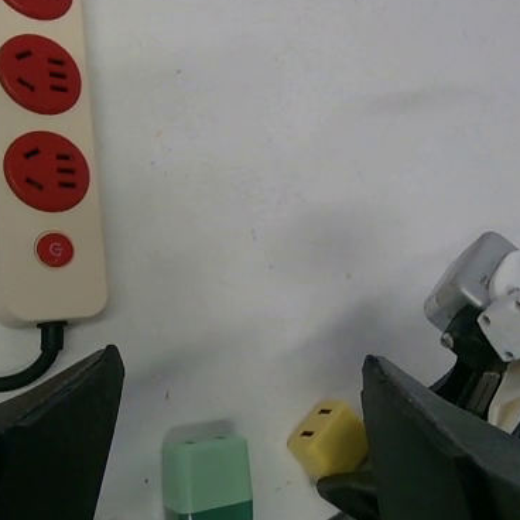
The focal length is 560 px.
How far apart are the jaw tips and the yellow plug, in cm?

18.2 cm

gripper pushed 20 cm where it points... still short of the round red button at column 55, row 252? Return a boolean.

False

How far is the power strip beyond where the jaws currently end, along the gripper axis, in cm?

11.2 cm

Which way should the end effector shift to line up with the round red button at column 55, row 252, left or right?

Left

